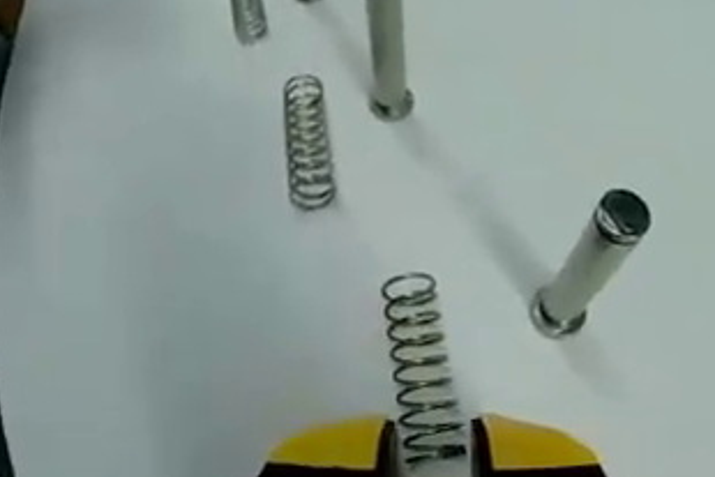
open gripper how much for the spring at (430, 422)? -> My estimate is 0.015 m.
The spring at (430, 422) is how far from the camera? -> It's roughly 0.121 m from the lens.
